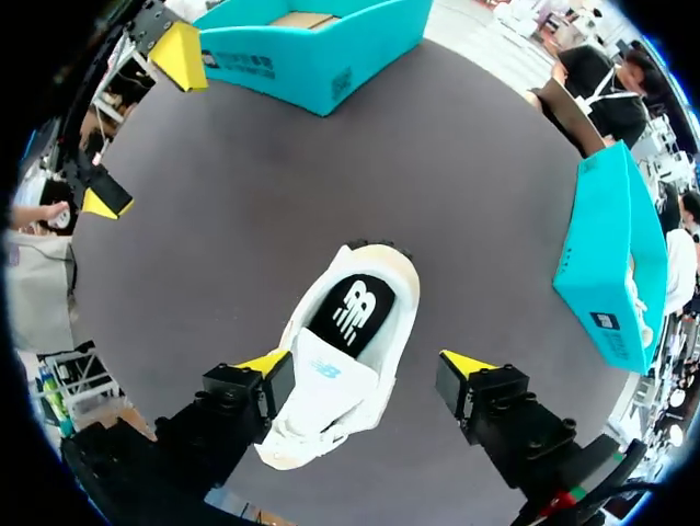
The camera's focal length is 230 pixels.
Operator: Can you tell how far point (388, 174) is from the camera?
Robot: 263mm.
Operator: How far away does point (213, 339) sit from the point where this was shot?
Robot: 251mm.
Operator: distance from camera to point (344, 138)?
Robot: 268mm.
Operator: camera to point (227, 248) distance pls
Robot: 259mm.
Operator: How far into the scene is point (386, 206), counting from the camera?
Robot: 260mm.
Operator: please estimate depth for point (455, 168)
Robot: 263mm.
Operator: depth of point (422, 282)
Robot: 253mm.
